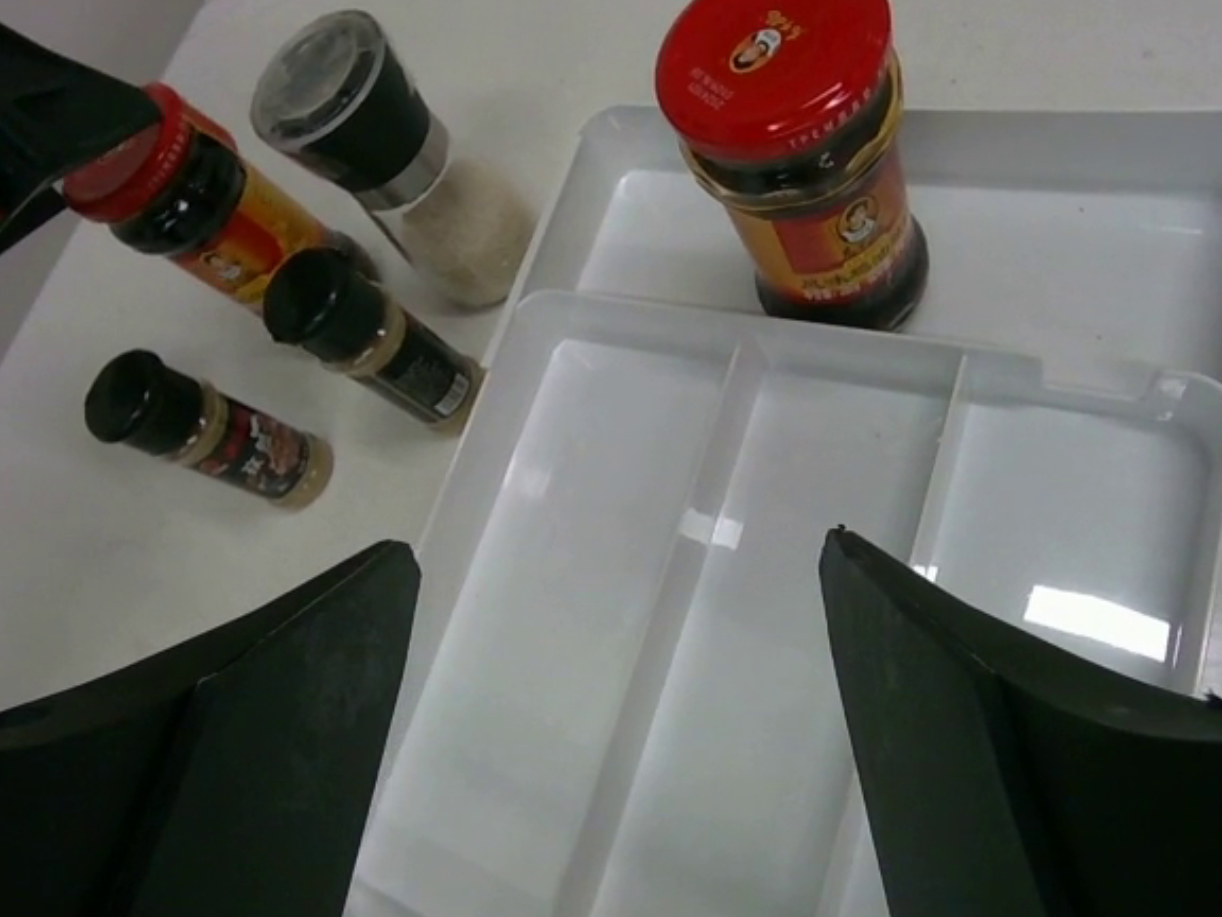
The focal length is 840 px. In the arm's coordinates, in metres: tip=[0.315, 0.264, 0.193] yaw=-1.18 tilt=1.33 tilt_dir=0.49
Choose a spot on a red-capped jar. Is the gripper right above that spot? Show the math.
Red-capped jar: pixel (775, 73)
Where the gripper would land: (819, 692)
Error right in the image ≈ 0.033 m (as if seen from straight overhead; perspective puts the point's pixel left of the landing spot)
Error up in the image ≈ 0.139 m
Image right, in the arm's axes = (cos(yaw), sin(yaw)) = (cos(-1.18), sin(-1.18)) = (0.381, -0.925)
Image up, in the arm's axes = (-sin(yaw), cos(yaw)) = (0.925, 0.381)
Move = error right × image right + error up × image up = 0.033 × (0.381, -0.925) + 0.139 × (0.925, 0.381) = (0.141, 0.022) m
New position = tip + move = (0.315, 0.264) + (0.141, 0.022) = (0.456, 0.286) m
Length of the move = √(0.141² + 0.022²) = 0.143 m
Lined up (within 0.02 m)? 0.143 ≥ 0.02, so no
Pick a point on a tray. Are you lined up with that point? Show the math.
Tray: pixel (620, 773)
Where the gripper would land: (819, 692)
Error right in the image ≈ -0.074 m
Error up in the image ≈ -0.024 m
Image right, in the arm's axes = (cos(yaw), sin(yaw)) = (cos(-1.18), sin(-1.18)) = (0.381, -0.925)
Image up, in the arm's axes = (-sin(yaw), cos(yaw)) = (0.925, 0.381)
Move = error right × image right + error up × image up = -0.074 × (0.381, -0.925) + (-0.024) × (0.925, 0.381) = (-0.050, 0.059) m
New position = tip + move = (0.315, 0.264) + (-0.050, 0.059) = (0.265, 0.323) m
Length of the move = √((-0.050)² + 0.059²) = 0.077 m
Lined up (within 0.02 m)? 0.077 ≥ 0.02, so no
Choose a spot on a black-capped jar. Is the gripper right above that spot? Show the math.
Black-capped jar: pixel (323, 306)
Where the gripper would land: (819, 692)
Error right in the image ≈ -0.148 m
Error up in the image ≈ 0.136 m
Image right, in the arm's axes = (cos(yaw), sin(yaw)) = (cos(-1.18), sin(-1.18)) = (0.381, -0.925)
Image up, in the arm's axes = (-sin(yaw), cos(yaw)) = (0.925, 0.381)
Move = error right × image right + error up × image up = -0.148 × (0.381, -0.925) + 0.136 × (0.925, 0.381) = (0.069, 0.189) m
New position = tip + move = (0.315, 0.264) + (0.069, 0.189) = (0.384, 0.453) m
Length of the move = √(0.069² + 0.189²) = 0.201 m
Lined up (within 0.02 m)? 0.201 ≥ 0.02, so no
